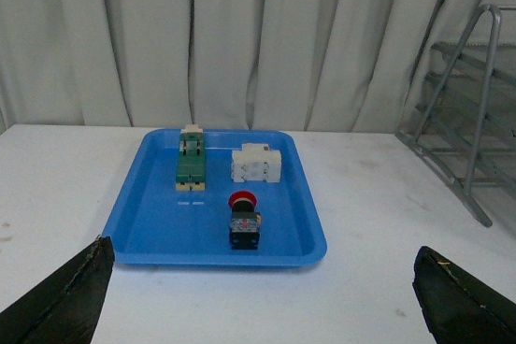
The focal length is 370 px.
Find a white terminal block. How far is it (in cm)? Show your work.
Position in the image: (258, 163)
Edges: (232, 162), (280, 162)
Apparent size = 280 − 232 = 48 px
True size ≈ 7.4 cm
Distance = focal length × true size ÷ apparent size = 370 × 7.4 ÷ 48 = 57.0 cm
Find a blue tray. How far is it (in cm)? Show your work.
Position in the image: (159, 224)
Edges: (117, 196), (311, 199)
Apparent size = √((311 − 117)² + (199 − 196)²) = 194 px
True size ≈ 25.7 cm
Distance = focal length × true size ÷ apparent size = 370 × 25.7 ÷ 194 = 49.0 cm
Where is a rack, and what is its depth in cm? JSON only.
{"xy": [472, 114], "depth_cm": 53.4}
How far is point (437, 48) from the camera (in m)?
0.62
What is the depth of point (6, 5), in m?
0.60
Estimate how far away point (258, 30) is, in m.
0.63
